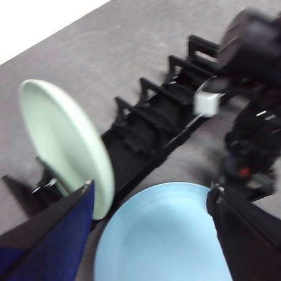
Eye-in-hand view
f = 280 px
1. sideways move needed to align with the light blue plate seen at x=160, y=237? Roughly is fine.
Something like 1 cm to the right.
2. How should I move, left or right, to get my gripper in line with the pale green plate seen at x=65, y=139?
That's left.
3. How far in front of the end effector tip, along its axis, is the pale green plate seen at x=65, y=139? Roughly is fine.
Around 26 cm forward.
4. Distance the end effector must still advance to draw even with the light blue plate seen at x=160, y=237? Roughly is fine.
Something like 20 cm.
